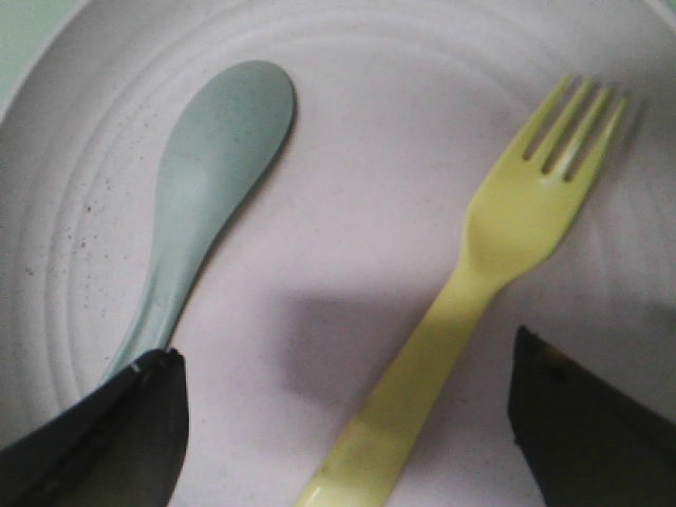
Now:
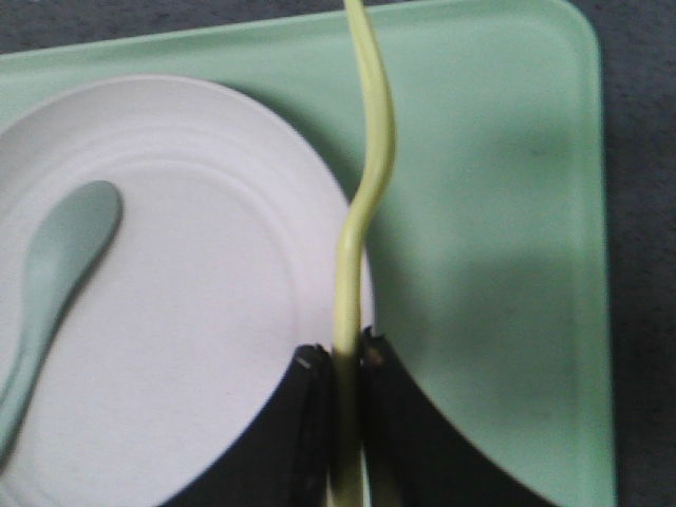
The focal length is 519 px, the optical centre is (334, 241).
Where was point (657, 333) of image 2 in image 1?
out of view
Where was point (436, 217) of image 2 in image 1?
out of view
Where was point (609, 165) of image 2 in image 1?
out of view
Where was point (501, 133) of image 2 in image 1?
out of view
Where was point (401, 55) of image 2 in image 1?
out of view
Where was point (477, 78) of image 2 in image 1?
out of view
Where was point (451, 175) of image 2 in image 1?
out of view
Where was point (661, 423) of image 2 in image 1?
out of view
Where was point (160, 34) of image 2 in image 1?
out of view
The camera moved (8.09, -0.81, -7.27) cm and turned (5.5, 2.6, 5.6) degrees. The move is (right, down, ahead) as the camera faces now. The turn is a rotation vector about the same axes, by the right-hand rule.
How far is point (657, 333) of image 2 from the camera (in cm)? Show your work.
Match in image 1: out of view, so can't triangulate
Depth ≈ 19.4 cm
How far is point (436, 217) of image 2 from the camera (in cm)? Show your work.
Match in image 1: out of view, so can't triangulate
Depth ≈ 21.6 cm
